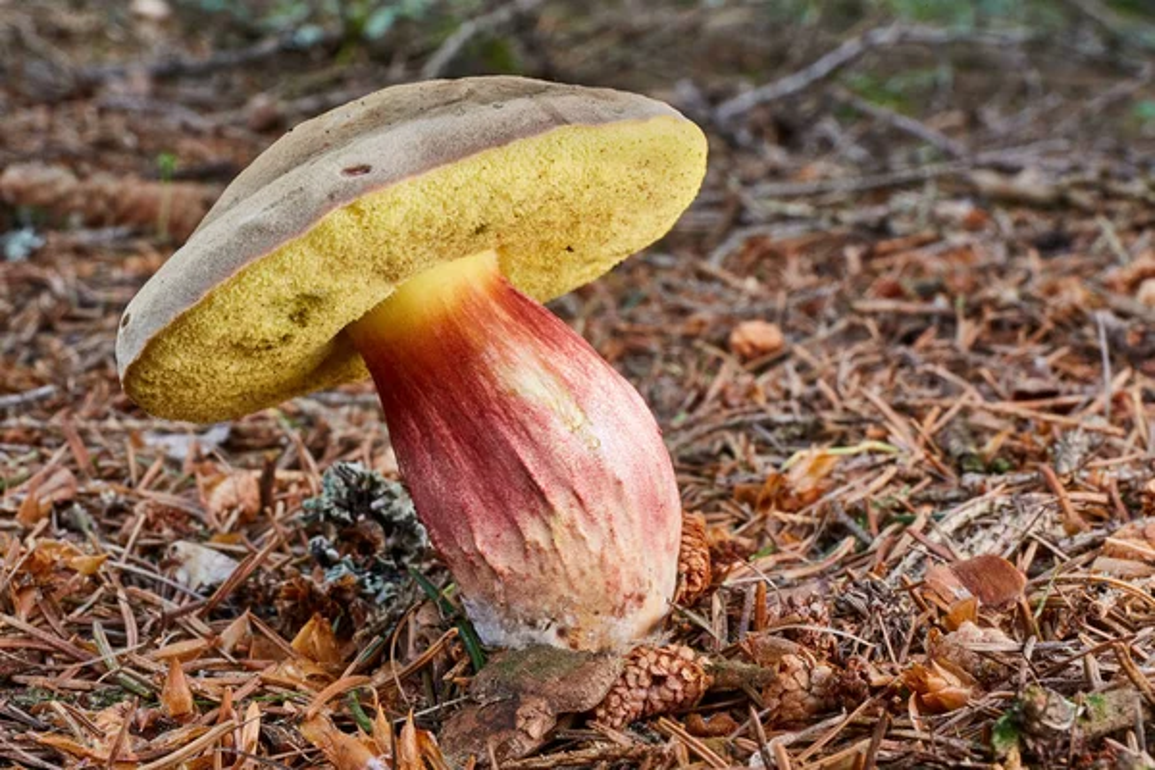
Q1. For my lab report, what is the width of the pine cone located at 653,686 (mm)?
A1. Best guess: 13 mm.

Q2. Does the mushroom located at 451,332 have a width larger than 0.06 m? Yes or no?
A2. Yes.

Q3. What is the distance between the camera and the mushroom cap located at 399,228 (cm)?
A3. About 25.7 cm.

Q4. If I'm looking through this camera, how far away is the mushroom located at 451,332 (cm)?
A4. Approximately 29.0 cm.

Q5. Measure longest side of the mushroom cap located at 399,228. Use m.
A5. Roughly 0.104 m at its longest.

